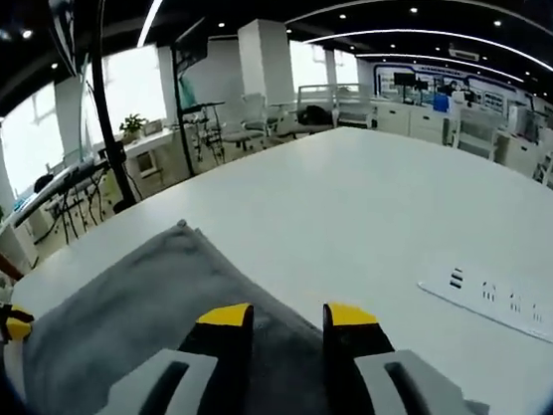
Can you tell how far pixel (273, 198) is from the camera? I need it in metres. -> Around 0.316 metres.
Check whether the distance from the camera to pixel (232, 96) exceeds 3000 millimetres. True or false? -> True.
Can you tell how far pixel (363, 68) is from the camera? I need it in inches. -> Around 201.3 inches.
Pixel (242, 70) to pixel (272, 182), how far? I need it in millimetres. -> Around 4432 millimetres.
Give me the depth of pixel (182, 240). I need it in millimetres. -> Around 244 millimetres.
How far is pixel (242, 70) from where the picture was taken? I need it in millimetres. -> Around 3702 millimetres.
